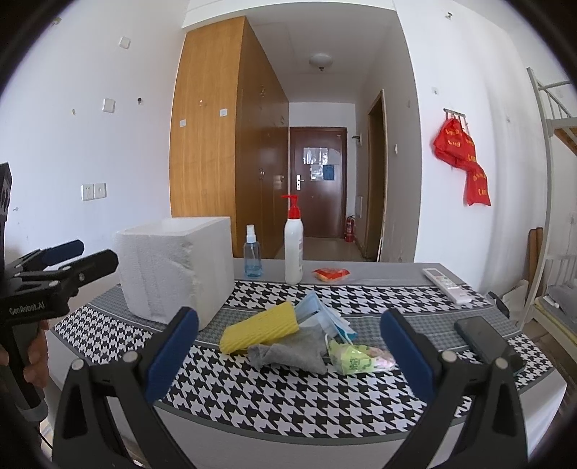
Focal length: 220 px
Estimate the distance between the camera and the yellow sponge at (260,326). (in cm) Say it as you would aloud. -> twenty-nine centimetres
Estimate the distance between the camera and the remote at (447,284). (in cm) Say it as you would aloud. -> forty-two centimetres
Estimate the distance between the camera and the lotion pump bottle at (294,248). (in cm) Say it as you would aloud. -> forty-eight centimetres
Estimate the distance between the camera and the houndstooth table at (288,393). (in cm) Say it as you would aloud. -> twenty-one centimetres
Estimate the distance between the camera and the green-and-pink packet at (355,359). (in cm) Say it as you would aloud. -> twenty-two centimetres
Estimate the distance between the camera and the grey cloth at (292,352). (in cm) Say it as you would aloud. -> twenty-three centimetres
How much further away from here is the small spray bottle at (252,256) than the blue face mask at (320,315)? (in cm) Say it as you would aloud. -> nineteen centimetres
